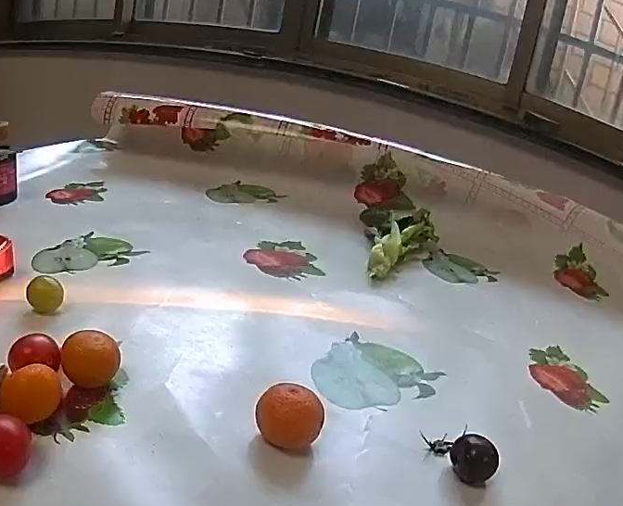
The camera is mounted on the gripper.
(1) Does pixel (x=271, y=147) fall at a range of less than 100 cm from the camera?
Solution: yes
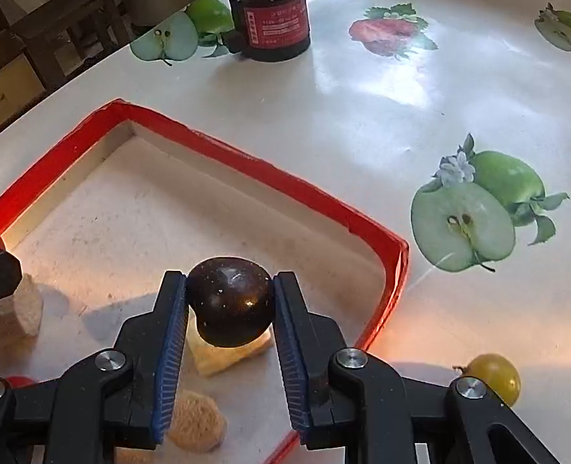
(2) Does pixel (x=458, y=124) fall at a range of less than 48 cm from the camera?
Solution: yes
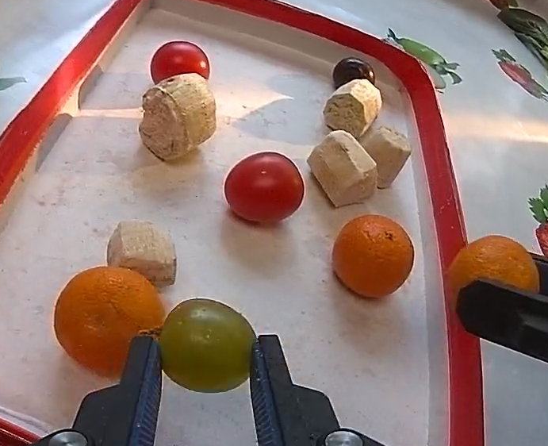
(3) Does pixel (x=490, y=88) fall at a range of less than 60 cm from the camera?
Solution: yes
